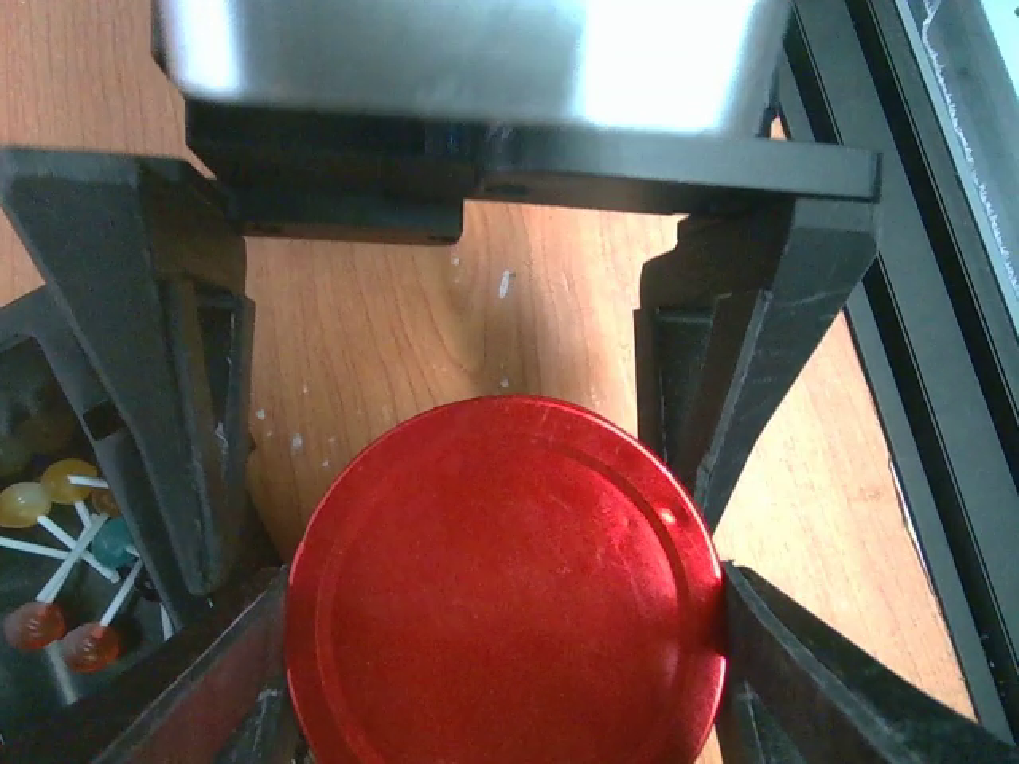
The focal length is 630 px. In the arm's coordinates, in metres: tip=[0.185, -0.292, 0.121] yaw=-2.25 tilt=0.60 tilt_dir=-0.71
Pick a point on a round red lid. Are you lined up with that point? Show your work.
Round red lid: pixel (503, 597)
Where the gripper would land if lowered vertically: (508, 609)
Error right in the picture: about -0.001 m
Error up in the picture: about 0.003 m
Picture right, in the arm's axes = (cos(yaw), sin(yaw)) = (cos(-2.25), sin(-2.25)) = (-0.628, -0.778)
Picture up, in the arm's axes = (-sin(yaw), cos(yaw)) = (0.778, -0.628)
Move = error right * picture right + error up * picture up = -0.001 * (-0.628, -0.778) + 0.003 * (0.778, -0.628) = (0.003, -0.001) m
Target = tip + move = (0.185, -0.292) + (0.003, -0.001) = (0.188, -0.293) m
Distance to move = sqrt(0.003^2 + (-0.001)^2) = 0.003 m
Lined up (within 0.02 m)? 0.003 < 0.02, so yes
